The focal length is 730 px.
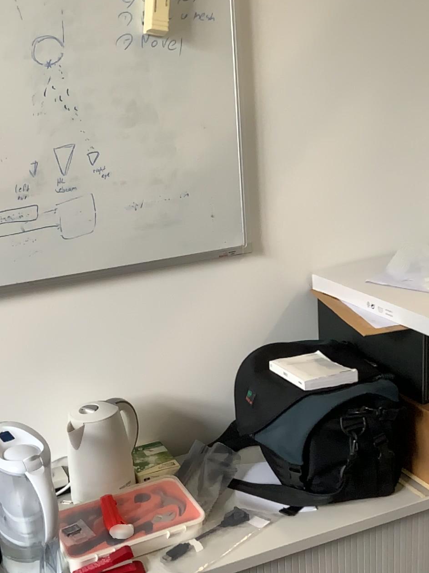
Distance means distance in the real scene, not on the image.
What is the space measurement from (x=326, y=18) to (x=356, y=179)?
14.9 inches

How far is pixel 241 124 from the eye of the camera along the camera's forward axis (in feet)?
5.31

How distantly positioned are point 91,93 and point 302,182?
1.79 ft

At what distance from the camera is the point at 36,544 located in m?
1.25

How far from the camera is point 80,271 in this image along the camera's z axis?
153 cm

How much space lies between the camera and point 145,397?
5.50ft

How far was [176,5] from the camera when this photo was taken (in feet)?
4.88

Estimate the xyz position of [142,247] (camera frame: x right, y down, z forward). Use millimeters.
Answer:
(-157, -84, 1574)

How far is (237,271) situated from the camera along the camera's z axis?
5.57 ft

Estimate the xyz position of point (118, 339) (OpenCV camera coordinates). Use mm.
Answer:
(-215, 119, 1615)

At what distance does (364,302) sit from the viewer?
5.19 ft

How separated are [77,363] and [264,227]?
21.0 inches

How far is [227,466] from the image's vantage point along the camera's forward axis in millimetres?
1637

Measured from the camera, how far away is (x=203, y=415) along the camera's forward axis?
1.75 metres

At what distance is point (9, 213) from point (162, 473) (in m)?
0.64

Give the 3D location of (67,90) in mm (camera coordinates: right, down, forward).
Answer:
(-291, -386, 1434)
